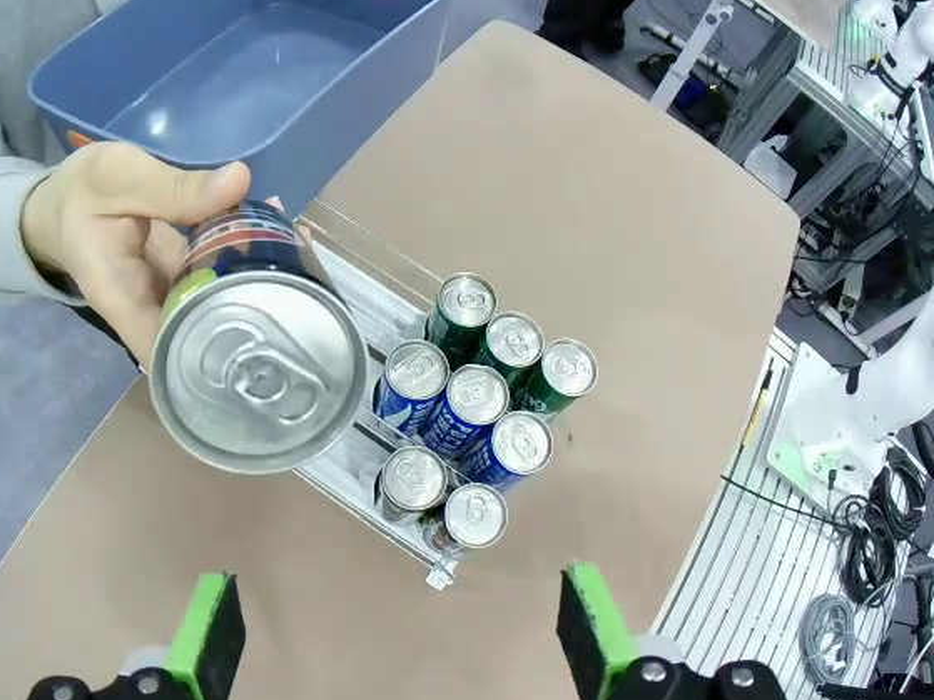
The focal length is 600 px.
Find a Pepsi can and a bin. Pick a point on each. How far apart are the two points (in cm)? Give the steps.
Pepsi can: at (411, 383), depth ≈ 47.8 cm
Bin: at (268, 77), depth ≈ 45.2 cm
Gap across the image ≈ 28.5 cm
Depth gap = 47.8 − 45.2 = 2.6 cm
Straight-line distance = √(gap across the image² + depth gap²) = √(28.5² + 2.6²) = 28.6 cm
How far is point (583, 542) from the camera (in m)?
0.595
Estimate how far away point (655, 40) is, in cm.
223.4
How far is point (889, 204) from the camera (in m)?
1.887
